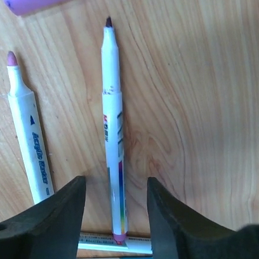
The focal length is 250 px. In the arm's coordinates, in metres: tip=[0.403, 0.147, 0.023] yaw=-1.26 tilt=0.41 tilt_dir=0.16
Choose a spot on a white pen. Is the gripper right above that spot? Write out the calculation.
White pen: at (111, 95)
Spot straight below the gripper: (115, 183)
Error right in the image ≈ -0.001 m
Error up in the image ≈ 0.053 m
Image right, in the arm's axes = (cos(yaw), sin(yaw)) = (cos(-1.26), sin(-1.26)) = (0.306, -0.952)
Image up, in the arm's axes = (-sin(yaw), cos(yaw)) = (0.952, 0.306)
Move = error right · image right + error up · image up = -0.001 · (0.306, -0.952) + 0.053 · (0.952, 0.306) = (0.050, 0.017) m
Target = tip + move = (0.403, 0.147) + (0.050, 0.017) = (0.453, 0.164) m
Distance to move = √(0.050² + 0.017²) = 0.053 m
Lined up (within 0.02 m)? 0.053 ≥ 0.02, so no
